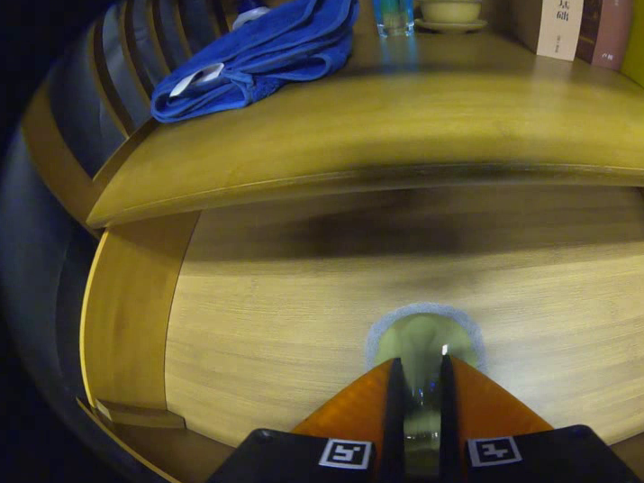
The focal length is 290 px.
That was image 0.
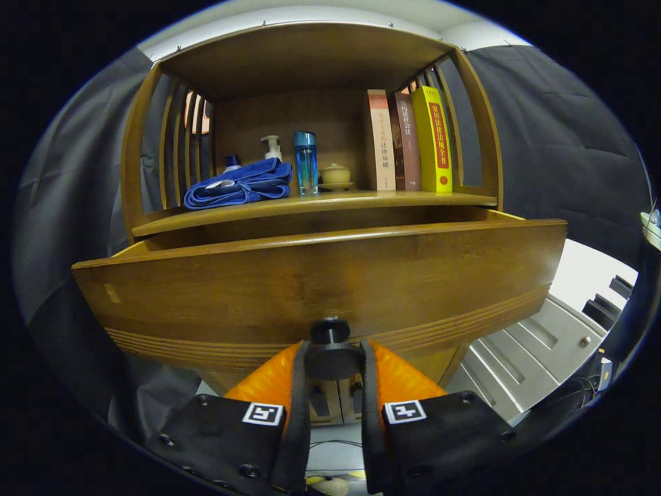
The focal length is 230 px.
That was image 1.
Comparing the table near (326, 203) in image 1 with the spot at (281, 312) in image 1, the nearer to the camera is the spot at (281, 312) in image 1.
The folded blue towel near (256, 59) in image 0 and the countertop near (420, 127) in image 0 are 149 mm apart.
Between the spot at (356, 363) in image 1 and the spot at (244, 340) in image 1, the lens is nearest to the spot at (356, 363) in image 1.
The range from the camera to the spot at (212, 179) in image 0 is 155 mm.
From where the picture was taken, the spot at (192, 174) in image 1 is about 434 mm away.
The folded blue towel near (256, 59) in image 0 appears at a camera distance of 179 mm.
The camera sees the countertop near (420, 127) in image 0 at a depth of 127 mm.
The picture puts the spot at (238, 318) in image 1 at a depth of 137 mm.
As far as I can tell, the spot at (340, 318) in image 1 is 143 mm from the camera.
